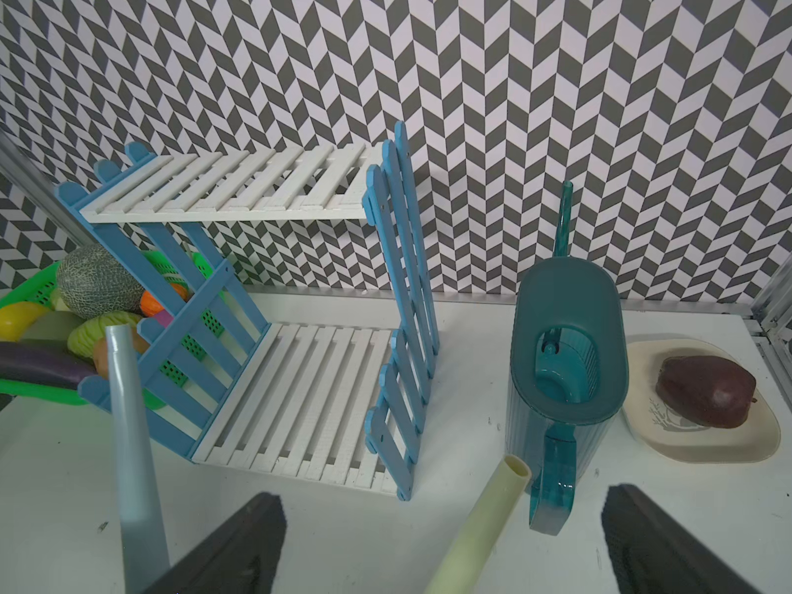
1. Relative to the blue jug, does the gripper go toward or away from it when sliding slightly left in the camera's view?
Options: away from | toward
away from
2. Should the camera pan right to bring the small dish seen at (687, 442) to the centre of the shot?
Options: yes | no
yes
